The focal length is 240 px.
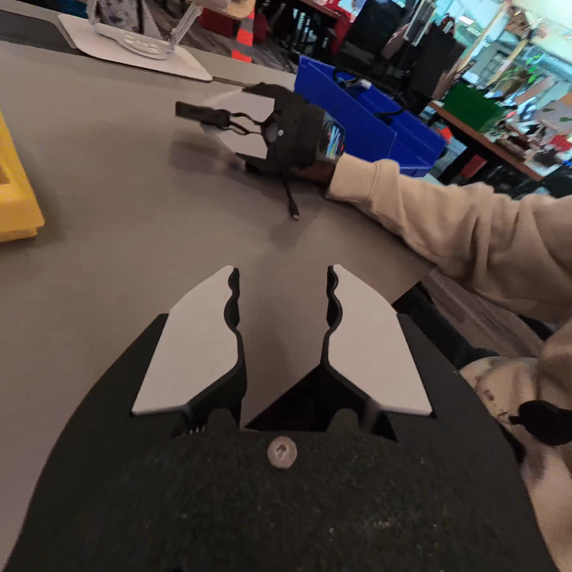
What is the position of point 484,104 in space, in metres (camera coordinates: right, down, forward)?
(1.081, -0.987, 1.305)

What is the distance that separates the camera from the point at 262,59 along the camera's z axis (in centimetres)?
341.0

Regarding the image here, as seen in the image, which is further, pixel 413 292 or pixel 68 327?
pixel 413 292

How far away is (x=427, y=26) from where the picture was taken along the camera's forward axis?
8.035ft

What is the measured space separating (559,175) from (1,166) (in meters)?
3.800

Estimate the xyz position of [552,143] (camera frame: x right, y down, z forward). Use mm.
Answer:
(2497, -1339, 2249)

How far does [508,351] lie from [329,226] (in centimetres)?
177.5

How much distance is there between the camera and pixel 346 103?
43.5 centimetres

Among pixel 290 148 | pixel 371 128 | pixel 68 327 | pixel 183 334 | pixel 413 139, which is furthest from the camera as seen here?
pixel 413 139

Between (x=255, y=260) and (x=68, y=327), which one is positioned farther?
(x=255, y=260)

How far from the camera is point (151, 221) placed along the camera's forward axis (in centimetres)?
23.8

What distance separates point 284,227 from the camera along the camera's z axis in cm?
30.7

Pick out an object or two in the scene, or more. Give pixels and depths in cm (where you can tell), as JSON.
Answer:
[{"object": "beige sleeve", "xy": [433, 222], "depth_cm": 35.3}, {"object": "yellow bin", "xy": [15, 192], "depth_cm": 14.8}, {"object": "thin black cable", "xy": [291, 202]}, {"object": "black switch", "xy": [201, 113], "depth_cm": 28.0}]

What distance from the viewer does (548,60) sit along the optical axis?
4.274 m

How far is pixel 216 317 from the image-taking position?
0.295 ft

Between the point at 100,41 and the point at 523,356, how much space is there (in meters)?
2.269

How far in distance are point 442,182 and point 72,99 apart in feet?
6.290

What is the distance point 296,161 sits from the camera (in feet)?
1.020
